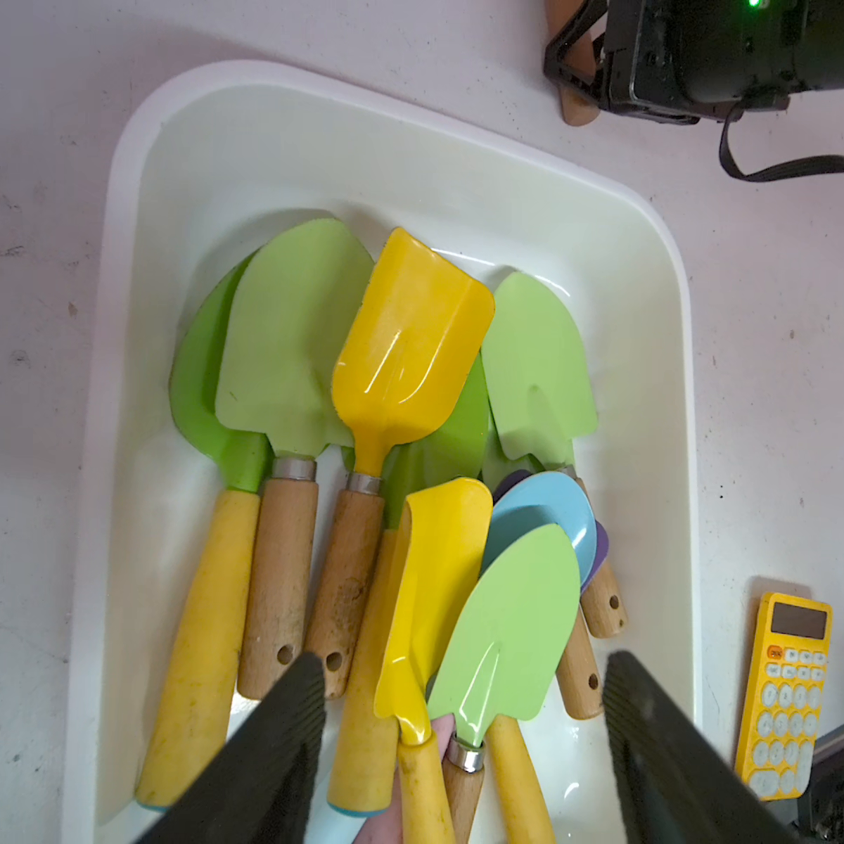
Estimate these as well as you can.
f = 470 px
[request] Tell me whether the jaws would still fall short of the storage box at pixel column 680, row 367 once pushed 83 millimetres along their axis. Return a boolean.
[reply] true
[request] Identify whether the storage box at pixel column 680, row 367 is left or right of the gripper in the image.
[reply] right
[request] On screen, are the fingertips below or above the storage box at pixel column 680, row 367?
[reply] below
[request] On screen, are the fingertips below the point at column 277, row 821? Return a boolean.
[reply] false
